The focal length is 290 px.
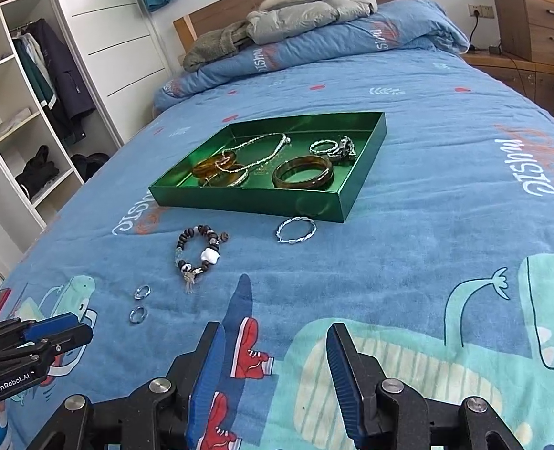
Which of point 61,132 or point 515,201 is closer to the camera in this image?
point 515,201

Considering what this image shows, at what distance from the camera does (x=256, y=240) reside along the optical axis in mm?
292

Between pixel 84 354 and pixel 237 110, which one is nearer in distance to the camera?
pixel 84 354

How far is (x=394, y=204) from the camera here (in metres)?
0.273

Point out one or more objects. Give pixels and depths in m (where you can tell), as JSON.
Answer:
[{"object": "beaded bracelet", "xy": [200, 252]}, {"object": "green tray", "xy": [250, 204], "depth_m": 0.328}, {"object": "twisted silver bangle", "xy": [296, 230]}]

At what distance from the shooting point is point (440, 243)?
8.69 inches

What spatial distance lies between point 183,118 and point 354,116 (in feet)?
2.468

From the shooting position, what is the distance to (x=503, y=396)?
0.115 meters

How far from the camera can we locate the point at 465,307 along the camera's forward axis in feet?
0.554

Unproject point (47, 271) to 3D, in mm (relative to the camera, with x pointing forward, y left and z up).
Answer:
(442, 449, -79)

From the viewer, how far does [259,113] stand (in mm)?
674

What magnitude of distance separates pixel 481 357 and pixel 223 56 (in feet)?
4.932

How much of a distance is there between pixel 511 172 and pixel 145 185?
1.970ft

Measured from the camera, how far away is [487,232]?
0.686ft

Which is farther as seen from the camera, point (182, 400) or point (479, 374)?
point (479, 374)

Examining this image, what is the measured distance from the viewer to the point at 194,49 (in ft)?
4.171

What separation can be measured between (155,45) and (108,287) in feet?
6.862

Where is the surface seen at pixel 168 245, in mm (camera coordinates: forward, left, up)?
(342, 133, -23)
